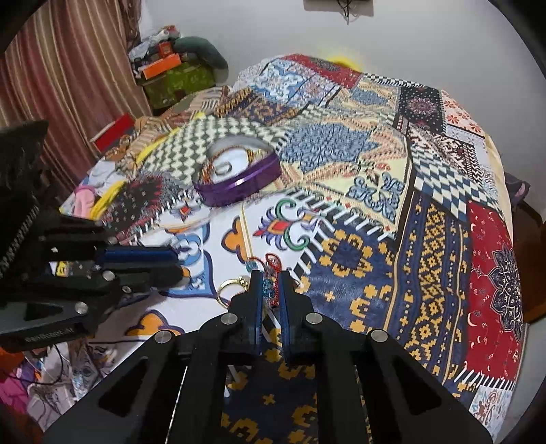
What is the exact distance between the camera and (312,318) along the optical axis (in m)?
0.078

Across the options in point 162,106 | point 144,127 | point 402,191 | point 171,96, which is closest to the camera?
point 402,191

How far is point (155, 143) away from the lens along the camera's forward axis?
1.503 feet

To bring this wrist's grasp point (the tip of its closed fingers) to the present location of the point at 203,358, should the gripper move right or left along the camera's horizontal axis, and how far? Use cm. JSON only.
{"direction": "left", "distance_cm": 2.2}

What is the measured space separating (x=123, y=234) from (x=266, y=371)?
0.235 m

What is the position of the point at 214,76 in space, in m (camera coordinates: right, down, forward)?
(-0.435, -1.275, 1.434)

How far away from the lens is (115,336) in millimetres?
101

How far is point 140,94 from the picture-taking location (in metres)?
1.288

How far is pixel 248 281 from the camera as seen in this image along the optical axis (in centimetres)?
13.8

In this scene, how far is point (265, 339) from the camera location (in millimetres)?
109

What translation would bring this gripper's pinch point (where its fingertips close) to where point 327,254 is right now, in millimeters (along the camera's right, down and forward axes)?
(42, -16, 13)

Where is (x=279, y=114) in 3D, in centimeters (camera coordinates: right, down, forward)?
(3.0, -23.9, 40.7)

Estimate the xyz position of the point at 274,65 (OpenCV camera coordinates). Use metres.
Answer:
(0.023, -0.453, 0.469)

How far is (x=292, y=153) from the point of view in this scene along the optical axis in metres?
0.258

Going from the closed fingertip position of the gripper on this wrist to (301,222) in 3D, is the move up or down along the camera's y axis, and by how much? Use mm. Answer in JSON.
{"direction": "up", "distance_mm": 39}

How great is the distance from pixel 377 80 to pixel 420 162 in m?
0.548

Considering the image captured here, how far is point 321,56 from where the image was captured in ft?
3.196

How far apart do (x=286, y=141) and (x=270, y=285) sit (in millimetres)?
210

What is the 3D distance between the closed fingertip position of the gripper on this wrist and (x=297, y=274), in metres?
0.021

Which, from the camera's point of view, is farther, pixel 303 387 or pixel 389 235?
pixel 389 235

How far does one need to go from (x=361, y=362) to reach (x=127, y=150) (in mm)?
985

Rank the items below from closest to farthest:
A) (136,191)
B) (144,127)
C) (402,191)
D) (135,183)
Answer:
(402,191), (136,191), (135,183), (144,127)

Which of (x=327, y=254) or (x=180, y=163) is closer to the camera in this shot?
(x=327, y=254)

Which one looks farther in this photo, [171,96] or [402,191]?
[171,96]

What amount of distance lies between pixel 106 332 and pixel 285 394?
12.7 cm

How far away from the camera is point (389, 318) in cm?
10.4

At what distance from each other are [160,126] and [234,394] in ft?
3.365
